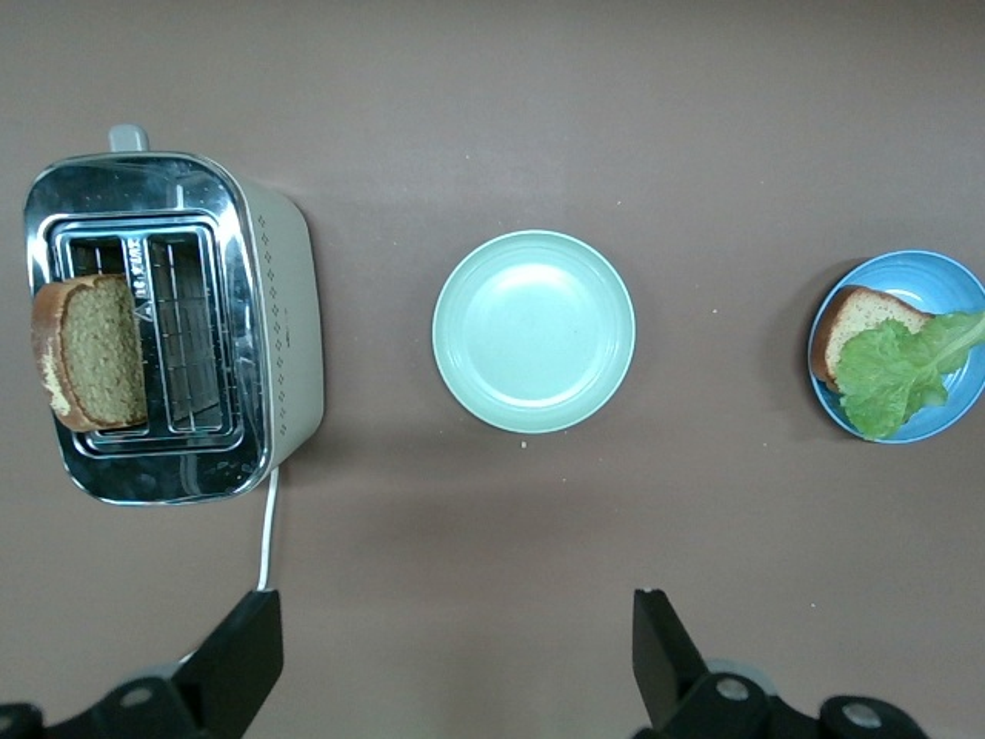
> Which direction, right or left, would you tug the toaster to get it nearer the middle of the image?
right
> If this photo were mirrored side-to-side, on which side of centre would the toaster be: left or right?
right
